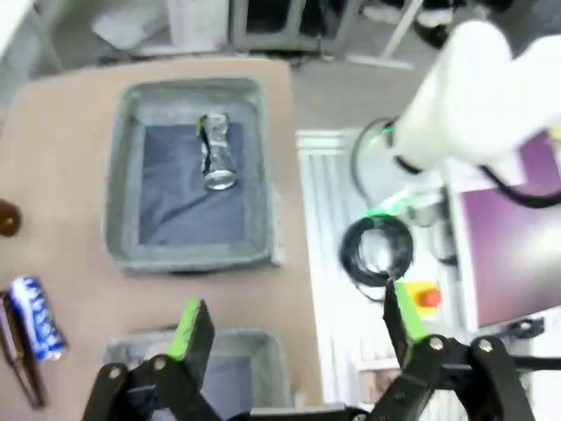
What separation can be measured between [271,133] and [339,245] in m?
0.263

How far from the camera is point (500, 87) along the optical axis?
1.008 ft

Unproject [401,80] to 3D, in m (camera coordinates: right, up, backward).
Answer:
(0.753, 0.845, -1.775)

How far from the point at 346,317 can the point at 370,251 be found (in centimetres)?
14.0

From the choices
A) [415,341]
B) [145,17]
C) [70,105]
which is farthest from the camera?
[145,17]

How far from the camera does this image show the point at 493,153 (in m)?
0.356

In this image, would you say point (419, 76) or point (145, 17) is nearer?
point (145, 17)

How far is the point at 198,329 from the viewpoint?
0.384 feet

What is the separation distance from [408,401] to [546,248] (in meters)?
0.787

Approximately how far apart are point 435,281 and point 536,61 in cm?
50.7

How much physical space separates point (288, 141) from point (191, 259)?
0.251 m

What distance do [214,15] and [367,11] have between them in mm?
1156

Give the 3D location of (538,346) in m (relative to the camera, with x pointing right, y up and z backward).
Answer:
(0.618, -0.316, -0.530)

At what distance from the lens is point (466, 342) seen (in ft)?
2.000

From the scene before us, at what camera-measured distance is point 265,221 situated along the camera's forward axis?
456 mm

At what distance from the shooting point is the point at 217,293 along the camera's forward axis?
0.443 m

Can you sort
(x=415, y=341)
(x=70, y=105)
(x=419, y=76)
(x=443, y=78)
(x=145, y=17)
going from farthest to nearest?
(x=419, y=76) → (x=145, y=17) → (x=70, y=105) → (x=443, y=78) → (x=415, y=341)

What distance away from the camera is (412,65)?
184.4 centimetres

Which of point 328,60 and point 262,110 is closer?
point 262,110

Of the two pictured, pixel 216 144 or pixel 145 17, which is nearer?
pixel 216 144

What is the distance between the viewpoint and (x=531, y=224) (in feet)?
1.947

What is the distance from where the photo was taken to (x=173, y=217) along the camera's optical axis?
0.456 meters

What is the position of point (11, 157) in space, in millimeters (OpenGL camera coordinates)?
(-509, 109, -438)
